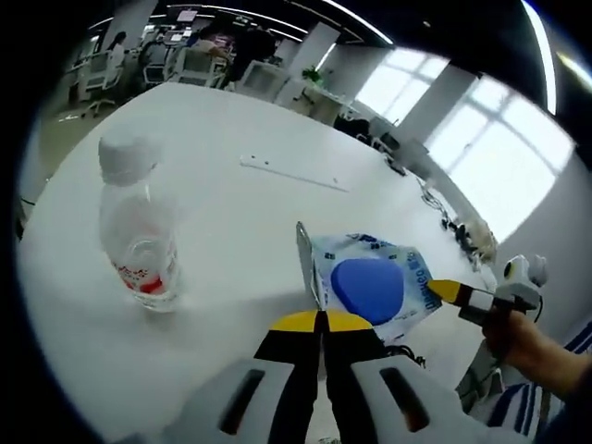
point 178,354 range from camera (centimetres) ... 12.7
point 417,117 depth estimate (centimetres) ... 239.8
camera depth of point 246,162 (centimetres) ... 38.1
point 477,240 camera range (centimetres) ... 107.7
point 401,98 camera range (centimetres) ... 268.4
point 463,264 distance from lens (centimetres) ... 72.2
